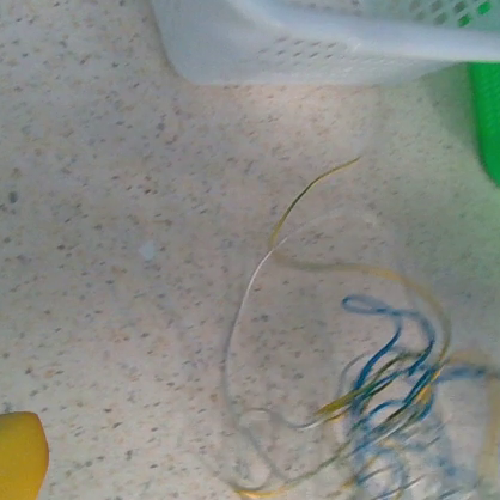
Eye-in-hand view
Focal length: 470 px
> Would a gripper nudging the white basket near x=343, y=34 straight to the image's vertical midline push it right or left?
left
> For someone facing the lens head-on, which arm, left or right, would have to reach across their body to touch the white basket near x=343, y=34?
right
